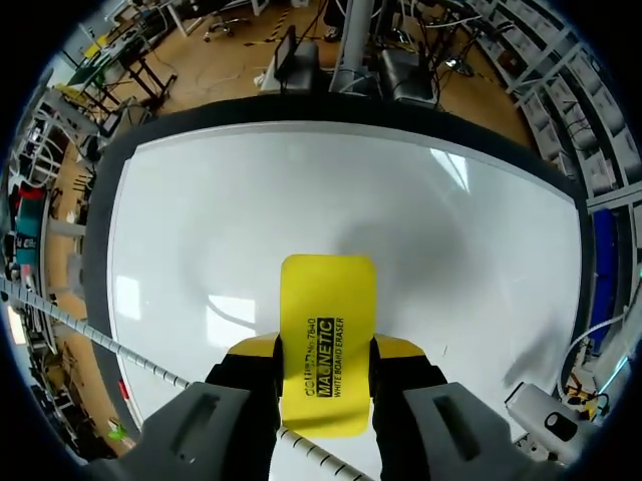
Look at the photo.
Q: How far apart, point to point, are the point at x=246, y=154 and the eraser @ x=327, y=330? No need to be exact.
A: 8in
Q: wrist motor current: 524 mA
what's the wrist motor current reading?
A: 524 mA
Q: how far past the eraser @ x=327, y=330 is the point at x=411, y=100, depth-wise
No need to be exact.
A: 24in
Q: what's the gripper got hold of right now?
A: a yellow whiteboard eraser
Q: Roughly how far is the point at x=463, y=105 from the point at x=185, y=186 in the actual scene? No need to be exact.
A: 68in
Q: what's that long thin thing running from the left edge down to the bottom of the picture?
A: it's a white cable or tube with dark stripes spaced along it.
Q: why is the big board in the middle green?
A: it's not green, the board is white.
